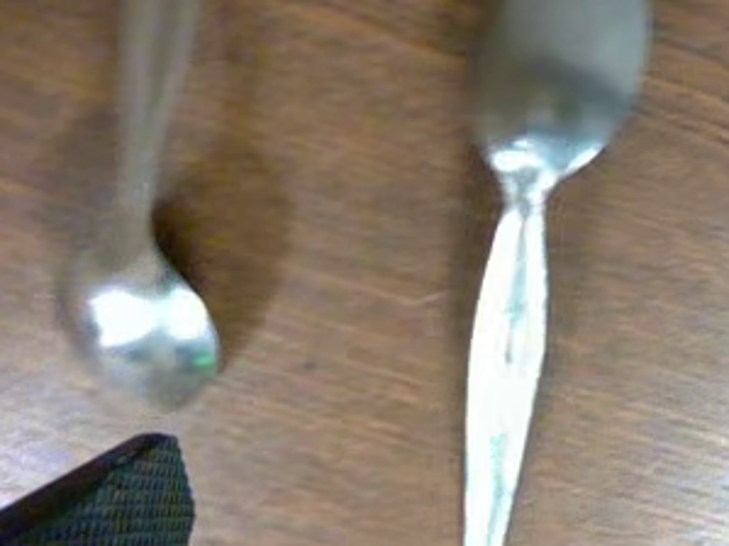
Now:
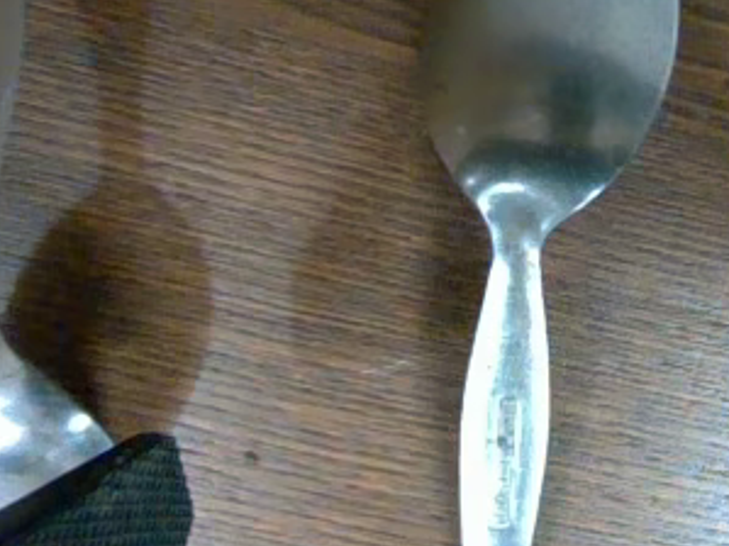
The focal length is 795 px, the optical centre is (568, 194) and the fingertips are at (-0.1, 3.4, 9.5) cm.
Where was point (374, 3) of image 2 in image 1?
[433, 25]
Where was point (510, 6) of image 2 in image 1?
[531, 29]
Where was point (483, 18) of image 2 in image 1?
[510, 41]
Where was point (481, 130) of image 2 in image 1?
[502, 121]
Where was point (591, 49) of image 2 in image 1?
[585, 62]
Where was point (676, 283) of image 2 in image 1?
[642, 245]
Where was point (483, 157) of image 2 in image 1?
[503, 141]
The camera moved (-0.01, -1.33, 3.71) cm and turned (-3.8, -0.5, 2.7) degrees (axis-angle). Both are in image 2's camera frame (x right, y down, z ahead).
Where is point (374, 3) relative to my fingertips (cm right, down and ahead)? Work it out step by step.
In image 1: (433, 25)
Lens distortion: small
Without the rotation = (433, 25) rotated by (3.8, 0.5, -2.7) degrees = (429, -24)
Shift in x = 429 - 374 = 55 px
Pixels from centre = 429 - 568 = -139 px
Depth = (focal length * move right - pixels from centre * move ahead) / shift = (795 * (-0.01) - (-139) * 3.71) / 55 = (-7.95 - (-515.69)) / 55 = 507.74 / 55 = 9.2 cm
Right of the camera = (x - centre x) * depth / focal length = (374 - 568) * 9.2 / 795 = -2.2 cm
Down from the camera = (y - centre y) * depth / focal length = (3 - 194) * 9.2 / 795 = -2.2 cm
Offset = (right, down, depth) - fingertips = (-2.2, -2.2, 9.2) - (-0.1, 3.4, 9.5) = (-2.1, -5.6, -0.3) cm
Between the fingers? no
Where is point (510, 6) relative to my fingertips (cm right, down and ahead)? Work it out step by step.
In image 1: (531, 29)
Lens distortion: small
Without the rotation = (531, 29) rotated by (3.8, 0.5, -2.7) degrees = (528, -25)
Shift in y = -25 - 6 = -31 px
Pixels from centre = -25 - 194 = -219 px
Depth = (focal length * move down - pixels from centre * move ahead) / shift = (795 * (-1.33) - (-219) * 3.71) / (-31) = (-1057.35 - (-812.49)) / (-31) = -244.86 / (-31) = 7.9 cm
Right of the camera = (x - centre x) * depth / focal length = (510 - 568) * 7.9 / 795 = -0.6 cm
Down from the camera = (y - centre y) * depth / focal length = (6 - 194) * 7.9 / 795 = -1.9 cm
Offset = (right, down, depth) - fingertips = (-0.6, -1.9, 7.9) - (-0.1, 3.4, 9.5) = (-0.5, -5.3, -1.6) cm
Between the fingers? no
